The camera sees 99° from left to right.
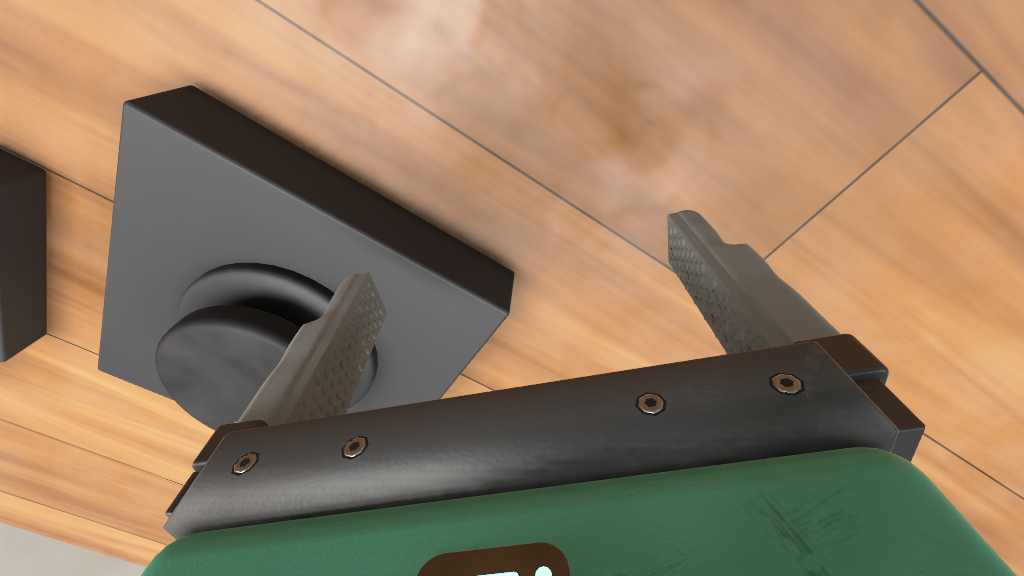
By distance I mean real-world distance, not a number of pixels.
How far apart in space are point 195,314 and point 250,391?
0.043 m

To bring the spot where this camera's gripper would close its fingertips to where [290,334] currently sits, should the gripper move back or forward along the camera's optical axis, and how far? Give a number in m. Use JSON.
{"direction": "forward", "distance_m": 0.029}

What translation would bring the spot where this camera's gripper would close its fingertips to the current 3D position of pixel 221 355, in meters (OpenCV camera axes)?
(-0.132, 0.038, 0.030)

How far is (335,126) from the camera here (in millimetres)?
209

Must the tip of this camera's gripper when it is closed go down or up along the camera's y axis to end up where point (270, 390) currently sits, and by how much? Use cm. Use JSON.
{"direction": "down", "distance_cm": 3.5}

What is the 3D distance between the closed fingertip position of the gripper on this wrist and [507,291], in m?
0.063

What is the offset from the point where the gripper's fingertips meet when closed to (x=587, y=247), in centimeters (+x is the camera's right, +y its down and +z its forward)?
(3.9, -1.4, 7.1)

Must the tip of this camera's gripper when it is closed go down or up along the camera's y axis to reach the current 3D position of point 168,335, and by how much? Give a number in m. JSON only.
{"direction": "down", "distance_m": 0.029}

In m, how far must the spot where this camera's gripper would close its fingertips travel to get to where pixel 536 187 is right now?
0.069

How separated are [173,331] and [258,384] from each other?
4.1 centimetres

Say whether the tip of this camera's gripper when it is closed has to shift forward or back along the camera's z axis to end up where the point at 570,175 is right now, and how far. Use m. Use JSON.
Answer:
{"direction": "forward", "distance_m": 0.050}

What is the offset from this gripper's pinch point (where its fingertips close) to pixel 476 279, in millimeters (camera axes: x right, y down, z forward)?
(-20, 4, 54)

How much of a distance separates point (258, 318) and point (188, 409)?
0.243ft

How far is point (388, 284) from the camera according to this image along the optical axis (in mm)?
209

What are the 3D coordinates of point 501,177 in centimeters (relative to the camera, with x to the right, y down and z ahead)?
(-0.5, -5.5, 21.7)

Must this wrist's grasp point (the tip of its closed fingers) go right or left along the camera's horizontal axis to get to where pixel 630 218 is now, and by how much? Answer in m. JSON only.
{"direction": "right", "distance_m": 0.059}

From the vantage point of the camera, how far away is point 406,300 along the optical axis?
0.214 m

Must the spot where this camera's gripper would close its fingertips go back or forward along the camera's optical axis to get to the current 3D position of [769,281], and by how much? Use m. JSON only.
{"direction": "back", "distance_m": 0.055}

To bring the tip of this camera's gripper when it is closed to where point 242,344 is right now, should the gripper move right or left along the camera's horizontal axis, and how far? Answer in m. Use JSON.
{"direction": "left", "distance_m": 0.120}

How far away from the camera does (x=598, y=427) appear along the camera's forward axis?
0.068 meters
